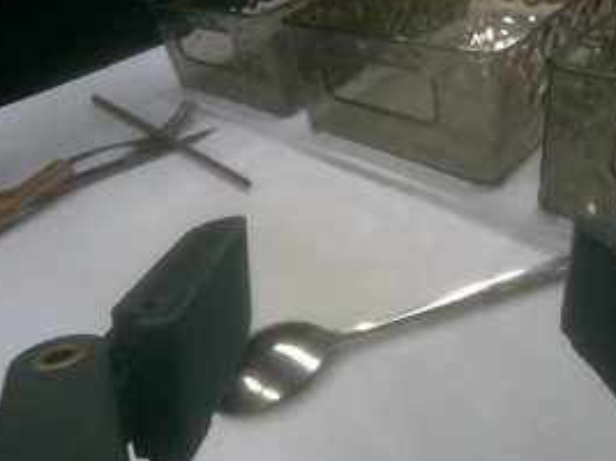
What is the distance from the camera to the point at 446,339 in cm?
19.6

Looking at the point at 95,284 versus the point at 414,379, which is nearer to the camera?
the point at 414,379

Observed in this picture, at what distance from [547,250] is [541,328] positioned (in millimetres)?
46

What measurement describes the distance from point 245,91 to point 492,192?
0.214 m

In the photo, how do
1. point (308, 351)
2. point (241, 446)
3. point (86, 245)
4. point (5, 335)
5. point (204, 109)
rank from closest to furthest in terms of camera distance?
point (241, 446), point (308, 351), point (5, 335), point (86, 245), point (204, 109)

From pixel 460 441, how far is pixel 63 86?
0.511 meters

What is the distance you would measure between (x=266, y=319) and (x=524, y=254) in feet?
0.393

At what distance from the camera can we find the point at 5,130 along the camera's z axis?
1.501 ft

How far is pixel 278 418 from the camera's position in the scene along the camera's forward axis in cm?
18.7

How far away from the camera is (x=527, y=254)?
21.9 centimetres

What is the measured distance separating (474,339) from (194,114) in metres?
0.302

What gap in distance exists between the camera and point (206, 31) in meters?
0.379

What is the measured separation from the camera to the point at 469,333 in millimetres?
196

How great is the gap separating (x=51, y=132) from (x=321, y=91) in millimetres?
249

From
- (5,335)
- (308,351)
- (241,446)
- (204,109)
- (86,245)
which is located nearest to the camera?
(241,446)

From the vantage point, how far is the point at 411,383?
18.5 cm

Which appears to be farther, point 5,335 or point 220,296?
point 5,335

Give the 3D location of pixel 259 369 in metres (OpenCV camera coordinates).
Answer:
(-0.018, 0.055, 0.203)

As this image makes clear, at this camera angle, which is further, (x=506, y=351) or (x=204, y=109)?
(x=204, y=109)

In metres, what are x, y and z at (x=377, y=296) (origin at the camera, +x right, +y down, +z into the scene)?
(0.031, 0.029, 0.221)

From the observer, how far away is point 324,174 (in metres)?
0.305

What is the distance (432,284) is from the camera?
0.219 metres

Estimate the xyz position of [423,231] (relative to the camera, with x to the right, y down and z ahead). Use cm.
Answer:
(5.8, 0.1, 24.7)
